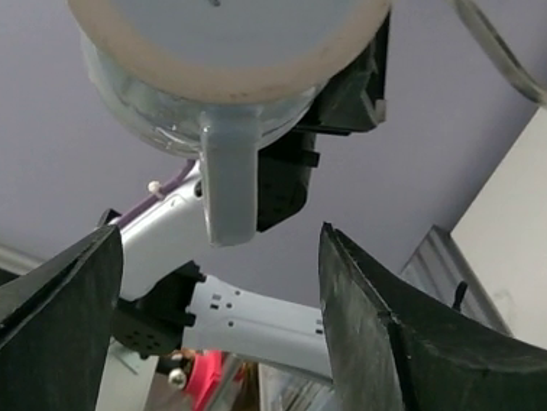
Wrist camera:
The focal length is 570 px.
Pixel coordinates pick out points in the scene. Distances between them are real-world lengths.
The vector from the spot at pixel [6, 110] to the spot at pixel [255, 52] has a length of 741 millimetres.
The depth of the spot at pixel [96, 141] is 784 millimetres.
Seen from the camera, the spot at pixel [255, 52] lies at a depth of 124 millimetres.
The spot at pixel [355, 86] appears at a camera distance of 219 millimetres.
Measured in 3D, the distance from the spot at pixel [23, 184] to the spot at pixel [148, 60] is 775 millimetres.
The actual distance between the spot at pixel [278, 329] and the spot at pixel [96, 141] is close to 399 millimetres.
